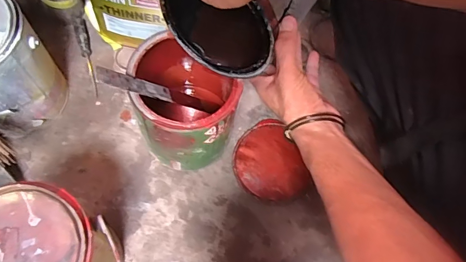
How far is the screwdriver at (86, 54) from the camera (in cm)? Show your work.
Edge pixels: (75, 17), (97, 100)
Actual size parallel to the image plane ≈ 17.2 cm
Size in pixels = sqrt((97 - 75)^2 + (100 - 17)^2) = 86 px
Focal length ≈ 390 px
Distance from the camera = focal length * actual size / size in pixels = 390 * 17.2 / 86 = 78.0 cm
